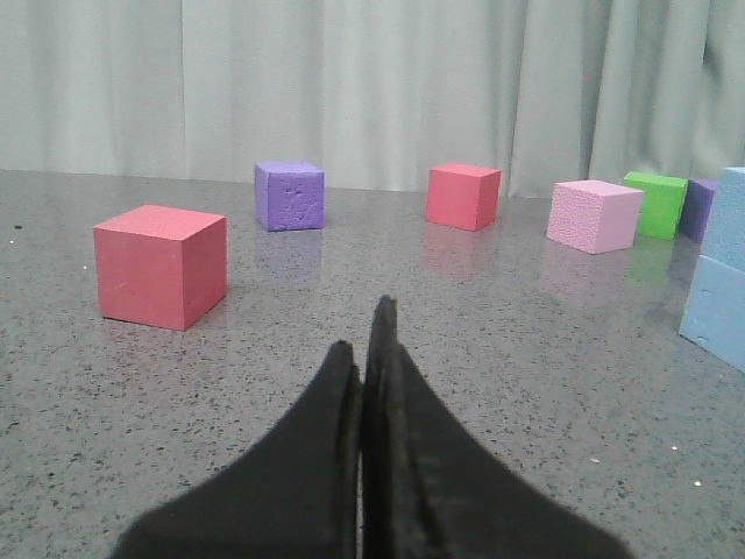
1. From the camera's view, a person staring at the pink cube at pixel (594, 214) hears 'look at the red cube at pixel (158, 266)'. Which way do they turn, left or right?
left
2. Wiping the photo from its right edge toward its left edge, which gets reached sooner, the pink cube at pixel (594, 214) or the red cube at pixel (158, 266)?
the pink cube
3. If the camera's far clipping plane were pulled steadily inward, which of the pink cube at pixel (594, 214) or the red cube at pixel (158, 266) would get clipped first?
the pink cube
